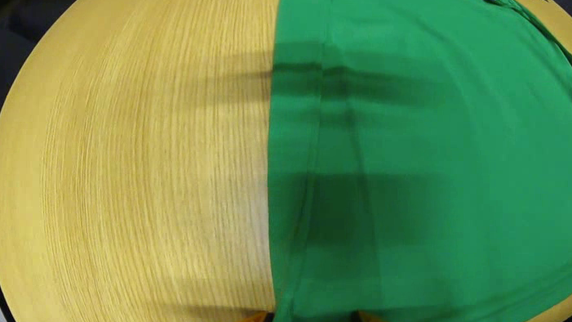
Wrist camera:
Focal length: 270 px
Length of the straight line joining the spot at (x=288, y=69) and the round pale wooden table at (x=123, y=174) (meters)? distance from the spot at (x=288, y=69) to the round pale wooden table at (x=123, y=174) is roughly 0.135 m
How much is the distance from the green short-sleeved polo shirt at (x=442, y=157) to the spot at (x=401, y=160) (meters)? distance from the green short-sleeved polo shirt at (x=442, y=157) to the spot at (x=401, y=160) is roughly 0.029 m
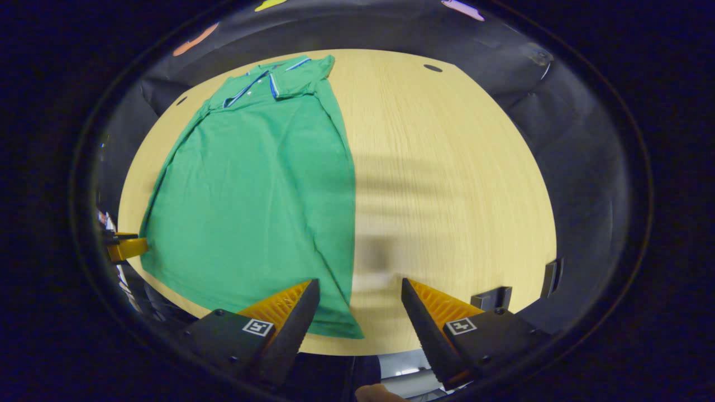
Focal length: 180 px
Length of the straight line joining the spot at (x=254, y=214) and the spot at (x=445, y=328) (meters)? distance from the spot at (x=254, y=214) to the spot at (x=445, y=328) is roughly 0.186 m
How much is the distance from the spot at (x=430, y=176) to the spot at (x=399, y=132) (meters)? distance from the spot at (x=430, y=176) to the spot at (x=399, y=132) is roughly 0.073 m
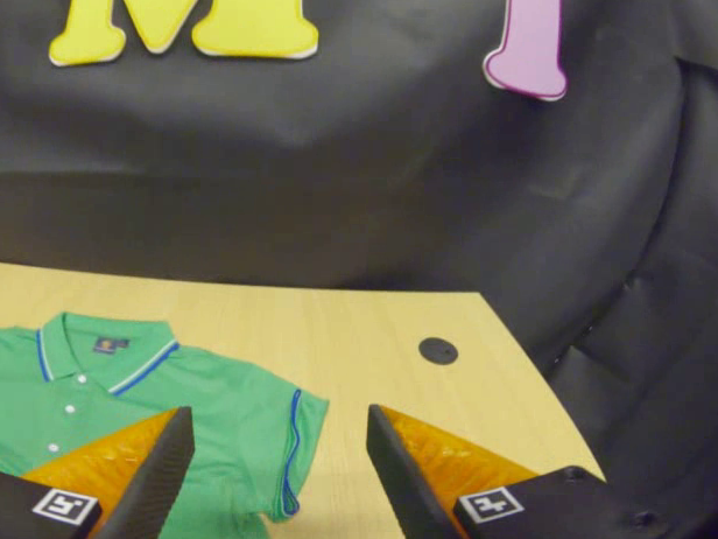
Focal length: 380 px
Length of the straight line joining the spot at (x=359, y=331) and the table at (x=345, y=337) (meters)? distance from the spot at (x=359, y=331) to the table at (x=345, y=337) is roughly 0.024 m
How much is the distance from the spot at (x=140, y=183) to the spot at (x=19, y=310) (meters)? distance from the spot at (x=140, y=183) to the spot at (x=19, y=310) is roughly 0.271 m
